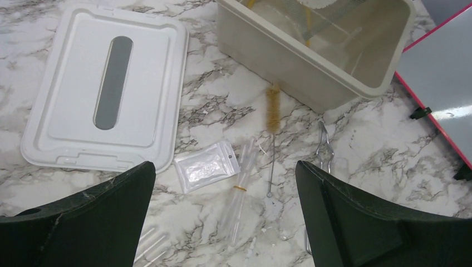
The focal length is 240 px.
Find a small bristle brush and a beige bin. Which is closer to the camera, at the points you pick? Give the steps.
Small bristle brush: at (273, 93), depth ≈ 44.4 cm
Beige bin: at (335, 70), depth ≈ 32.7 cm
Compare the depths: 32.7 < 44.4
Closer to the camera: beige bin
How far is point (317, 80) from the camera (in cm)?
36.7
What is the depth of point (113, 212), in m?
0.10
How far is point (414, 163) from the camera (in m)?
0.49
